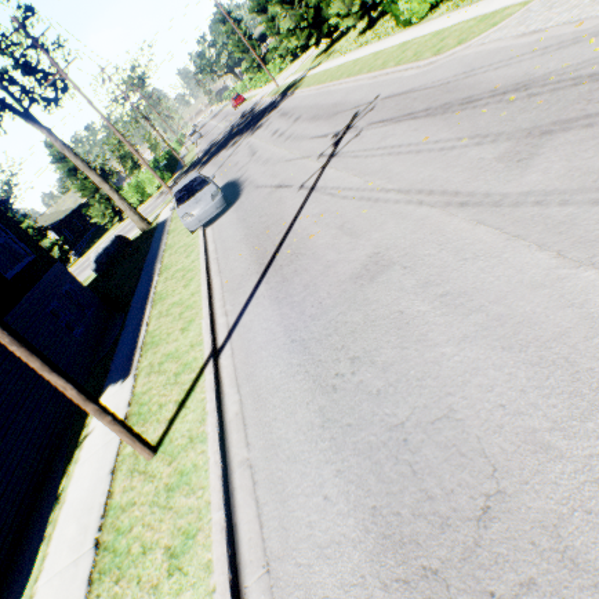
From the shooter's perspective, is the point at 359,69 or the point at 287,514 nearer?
the point at 287,514

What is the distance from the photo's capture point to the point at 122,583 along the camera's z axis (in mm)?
5093

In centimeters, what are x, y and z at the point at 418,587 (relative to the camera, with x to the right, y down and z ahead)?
(80, 198, 340)

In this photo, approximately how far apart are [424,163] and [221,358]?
202 inches

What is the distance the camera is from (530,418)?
148 inches

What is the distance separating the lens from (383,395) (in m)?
4.86

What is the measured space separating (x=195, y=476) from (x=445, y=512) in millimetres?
3181

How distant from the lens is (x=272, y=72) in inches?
2311

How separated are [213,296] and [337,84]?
1540 centimetres

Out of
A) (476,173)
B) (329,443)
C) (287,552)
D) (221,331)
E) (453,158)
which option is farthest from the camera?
(221,331)

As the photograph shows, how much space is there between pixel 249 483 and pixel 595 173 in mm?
5251

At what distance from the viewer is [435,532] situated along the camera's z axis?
359 centimetres

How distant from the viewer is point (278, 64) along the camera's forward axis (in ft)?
189

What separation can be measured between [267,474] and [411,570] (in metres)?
1.98

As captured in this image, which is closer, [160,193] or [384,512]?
[384,512]

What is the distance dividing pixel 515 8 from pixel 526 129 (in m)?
6.86

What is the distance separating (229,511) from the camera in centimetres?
501

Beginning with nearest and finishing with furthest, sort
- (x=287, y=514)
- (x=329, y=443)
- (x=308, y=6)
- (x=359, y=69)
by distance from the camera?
(x=287, y=514)
(x=329, y=443)
(x=359, y=69)
(x=308, y=6)

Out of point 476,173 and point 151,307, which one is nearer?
point 476,173

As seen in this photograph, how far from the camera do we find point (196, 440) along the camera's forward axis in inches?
244

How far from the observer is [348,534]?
400 cm

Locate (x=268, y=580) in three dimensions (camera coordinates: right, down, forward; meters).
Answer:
(-0.30, 2.46, 4.16)

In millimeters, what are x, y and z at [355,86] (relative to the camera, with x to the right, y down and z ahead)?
(2266, -8893, 17891)
